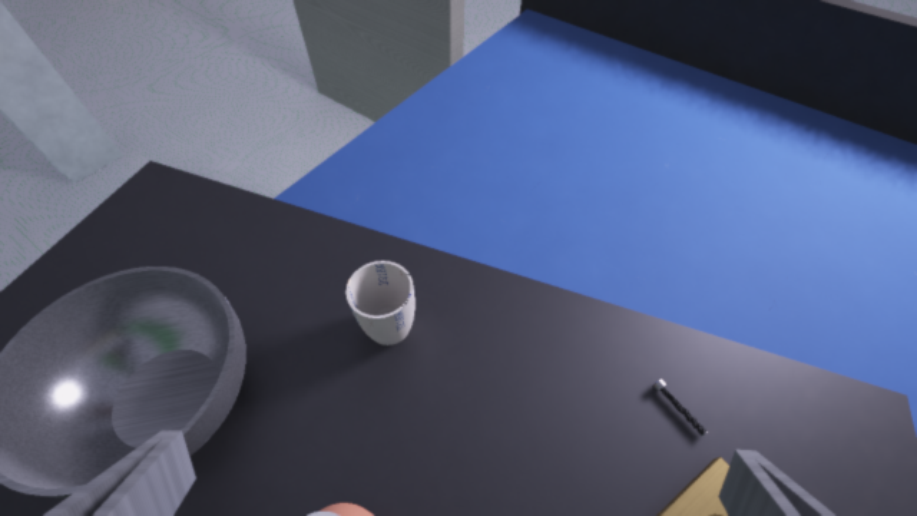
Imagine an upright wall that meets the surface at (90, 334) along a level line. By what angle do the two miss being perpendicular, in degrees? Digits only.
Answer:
65
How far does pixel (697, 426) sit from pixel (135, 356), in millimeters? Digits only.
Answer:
403
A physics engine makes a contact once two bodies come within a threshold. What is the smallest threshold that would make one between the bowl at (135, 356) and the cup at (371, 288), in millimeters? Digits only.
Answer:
70
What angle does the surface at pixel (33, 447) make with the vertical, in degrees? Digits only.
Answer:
22
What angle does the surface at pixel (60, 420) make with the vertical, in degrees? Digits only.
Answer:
37
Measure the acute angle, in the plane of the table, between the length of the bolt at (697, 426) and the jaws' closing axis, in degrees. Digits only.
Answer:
55
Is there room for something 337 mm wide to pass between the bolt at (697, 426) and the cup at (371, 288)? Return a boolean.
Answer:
false
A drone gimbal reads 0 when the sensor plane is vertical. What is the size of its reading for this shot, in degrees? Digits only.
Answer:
55
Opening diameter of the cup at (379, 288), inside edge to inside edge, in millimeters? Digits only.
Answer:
42
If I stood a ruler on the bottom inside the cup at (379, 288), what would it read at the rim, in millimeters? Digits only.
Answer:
55
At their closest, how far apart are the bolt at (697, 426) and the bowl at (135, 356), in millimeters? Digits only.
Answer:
282
